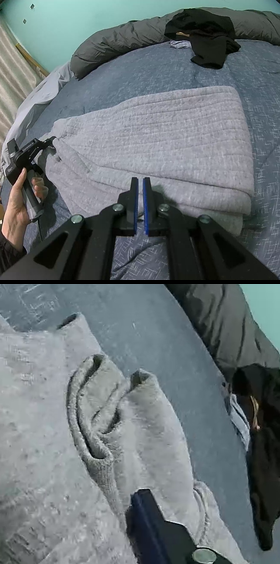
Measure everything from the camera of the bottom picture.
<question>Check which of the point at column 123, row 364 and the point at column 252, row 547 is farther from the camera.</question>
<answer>point at column 252, row 547</answer>
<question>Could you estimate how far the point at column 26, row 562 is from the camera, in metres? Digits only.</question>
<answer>0.062</answer>
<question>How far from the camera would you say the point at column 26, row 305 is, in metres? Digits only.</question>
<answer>0.184</answer>
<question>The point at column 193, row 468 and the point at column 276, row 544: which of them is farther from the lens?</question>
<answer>point at column 276, row 544</answer>
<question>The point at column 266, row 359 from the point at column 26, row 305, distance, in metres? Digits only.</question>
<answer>0.772</answer>
